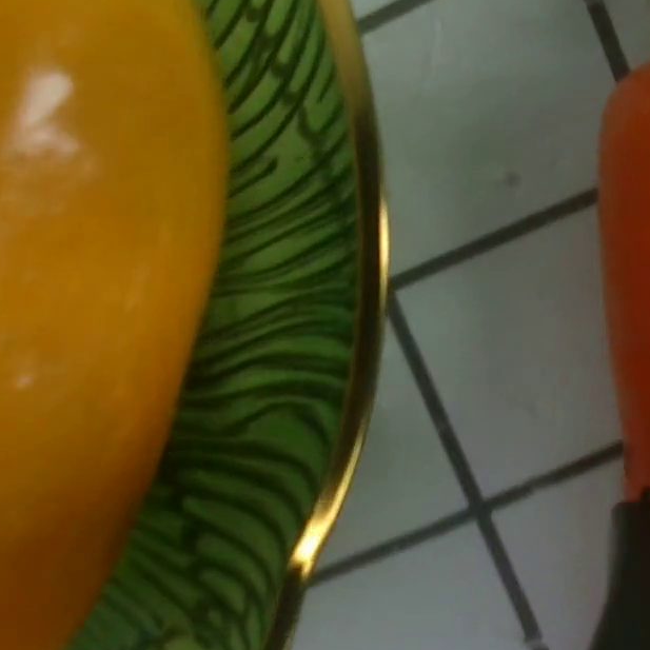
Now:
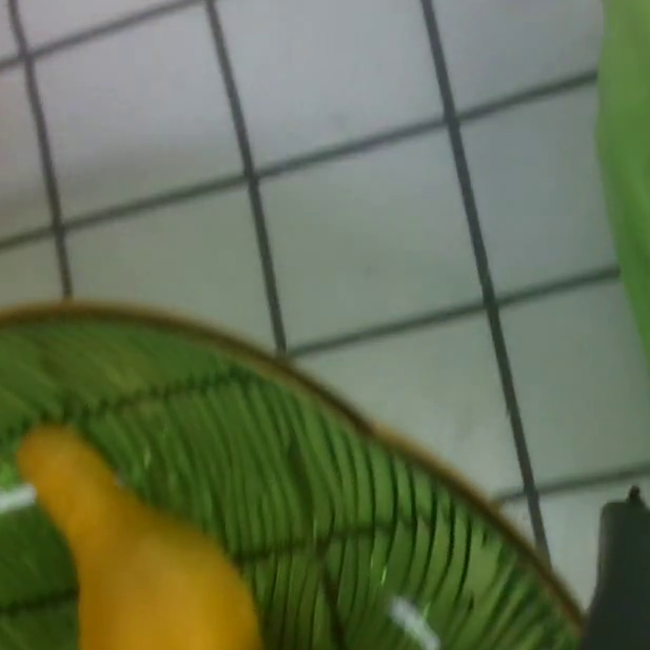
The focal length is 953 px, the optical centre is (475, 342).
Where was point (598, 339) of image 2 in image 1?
out of view
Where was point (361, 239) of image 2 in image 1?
out of view
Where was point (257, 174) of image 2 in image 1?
out of view
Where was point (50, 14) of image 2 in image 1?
out of view
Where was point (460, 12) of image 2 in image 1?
out of view
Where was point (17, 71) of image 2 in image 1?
out of view
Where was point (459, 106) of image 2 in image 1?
out of view
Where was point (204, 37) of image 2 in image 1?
out of view
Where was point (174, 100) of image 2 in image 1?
out of view
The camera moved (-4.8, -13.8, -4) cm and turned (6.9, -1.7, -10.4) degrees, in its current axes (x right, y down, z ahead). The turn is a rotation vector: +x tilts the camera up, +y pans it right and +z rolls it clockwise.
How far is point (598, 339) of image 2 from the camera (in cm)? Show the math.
Match in image 1: out of view, so can't triangulate
Depth by eye ≈ 20.6 cm
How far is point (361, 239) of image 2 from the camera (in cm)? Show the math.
Match in image 1: out of view, so can't triangulate
Depth by eye ≈ 21.5 cm
